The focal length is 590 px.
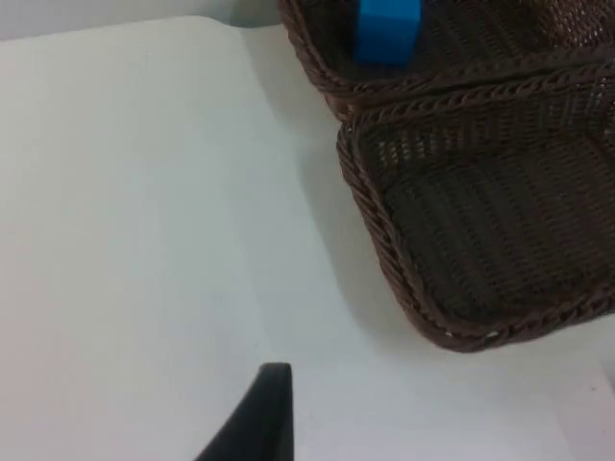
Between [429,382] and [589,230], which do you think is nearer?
[429,382]

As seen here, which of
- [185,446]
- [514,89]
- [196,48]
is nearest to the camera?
[185,446]

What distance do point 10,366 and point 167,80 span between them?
26.6cm

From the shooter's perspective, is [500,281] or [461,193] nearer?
[500,281]

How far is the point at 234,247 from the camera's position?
0.44 metres

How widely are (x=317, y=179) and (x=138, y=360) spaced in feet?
0.64

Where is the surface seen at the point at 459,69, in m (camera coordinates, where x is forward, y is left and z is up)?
(0.453, -0.114, 0.131)

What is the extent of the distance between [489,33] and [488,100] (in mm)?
137

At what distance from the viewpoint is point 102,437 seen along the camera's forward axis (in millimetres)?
370

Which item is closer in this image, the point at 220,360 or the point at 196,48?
the point at 220,360

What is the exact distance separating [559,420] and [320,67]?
0.30 m

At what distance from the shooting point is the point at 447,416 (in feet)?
1.29

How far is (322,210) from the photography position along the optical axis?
464 millimetres

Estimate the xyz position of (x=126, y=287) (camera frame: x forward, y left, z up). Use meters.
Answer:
(0.419, 0.131, -0.033)

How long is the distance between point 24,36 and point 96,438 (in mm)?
359

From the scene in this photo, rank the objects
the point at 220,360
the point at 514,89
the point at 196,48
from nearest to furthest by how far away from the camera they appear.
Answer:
the point at 220,360 < the point at 514,89 < the point at 196,48

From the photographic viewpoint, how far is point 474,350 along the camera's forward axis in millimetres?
353

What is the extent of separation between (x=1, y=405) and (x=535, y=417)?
0.35 metres

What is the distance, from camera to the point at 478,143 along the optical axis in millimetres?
476

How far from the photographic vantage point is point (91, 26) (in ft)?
1.75

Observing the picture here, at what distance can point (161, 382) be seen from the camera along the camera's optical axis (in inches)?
15.29

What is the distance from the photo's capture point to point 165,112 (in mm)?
498

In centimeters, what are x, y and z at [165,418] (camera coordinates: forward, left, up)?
(37.8, 9.3, -11.3)
